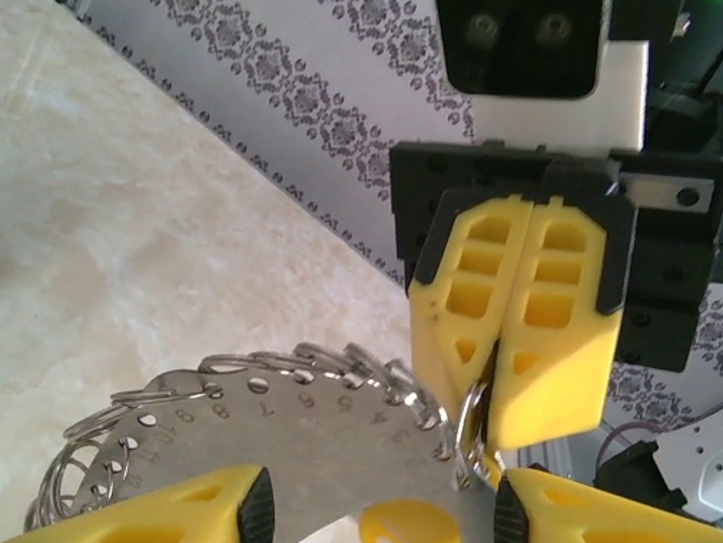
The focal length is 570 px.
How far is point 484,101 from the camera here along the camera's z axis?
0.174 m

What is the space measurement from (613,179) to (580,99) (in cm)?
2.4

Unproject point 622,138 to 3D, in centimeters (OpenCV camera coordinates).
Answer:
(7.8, -4.0, 16.7)

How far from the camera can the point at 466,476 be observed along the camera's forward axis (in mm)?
124

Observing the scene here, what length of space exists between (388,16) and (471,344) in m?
0.592

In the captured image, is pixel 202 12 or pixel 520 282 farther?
pixel 202 12

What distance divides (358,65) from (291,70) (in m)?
0.083

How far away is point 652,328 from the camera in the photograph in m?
0.174

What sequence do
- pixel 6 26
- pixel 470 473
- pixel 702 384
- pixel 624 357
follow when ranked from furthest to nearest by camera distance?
pixel 702 384, pixel 6 26, pixel 624 357, pixel 470 473

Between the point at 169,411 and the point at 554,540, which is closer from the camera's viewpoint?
the point at 554,540

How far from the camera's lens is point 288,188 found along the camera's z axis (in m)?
0.757

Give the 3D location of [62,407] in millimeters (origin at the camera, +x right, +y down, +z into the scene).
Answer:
(-173, 79, 328)

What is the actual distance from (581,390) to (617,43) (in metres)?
0.089

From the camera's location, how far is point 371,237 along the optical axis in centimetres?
76.3

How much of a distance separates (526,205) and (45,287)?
13.26 inches

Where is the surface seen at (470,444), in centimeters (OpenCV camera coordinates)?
(2.4, 3.9, 12.4)

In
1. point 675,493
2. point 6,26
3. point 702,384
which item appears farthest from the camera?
point 702,384

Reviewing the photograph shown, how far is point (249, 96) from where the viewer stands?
71.3 cm

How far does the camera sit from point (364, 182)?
0.732 m

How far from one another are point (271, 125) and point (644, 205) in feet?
2.012

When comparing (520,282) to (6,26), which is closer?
(520,282)

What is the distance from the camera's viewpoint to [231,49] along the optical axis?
69.1 centimetres

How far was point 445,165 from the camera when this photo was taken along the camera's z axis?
0.181 meters
